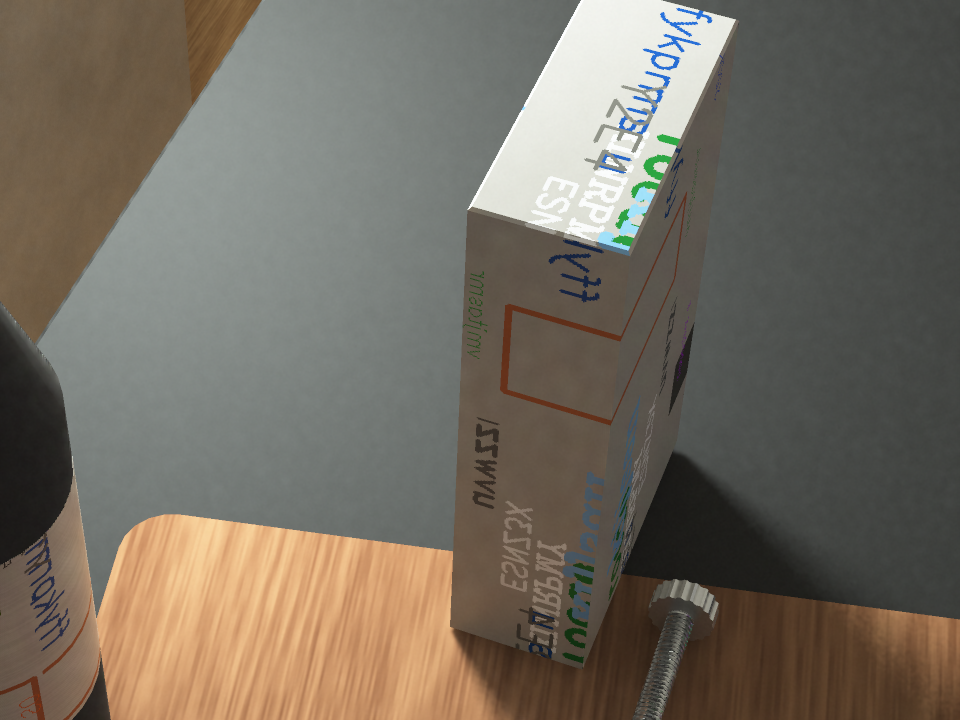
The box near [583, 318] is at a depth of 0.556m.
In this photo, of point [565, 320] and the bolt near [677, 625], the one closer to the camera is point [565, 320].
Measured from the camera, the farther of point [67, 572] and point [830, 385] is point [830, 385].
Looking at point [193, 206] and point [567, 596], what sits nearer the lens is point [567, 596].
Point [455, 536] has a depth from the camera of 0.635m.
The range from the camera to point [652, 477] is 0.685m.
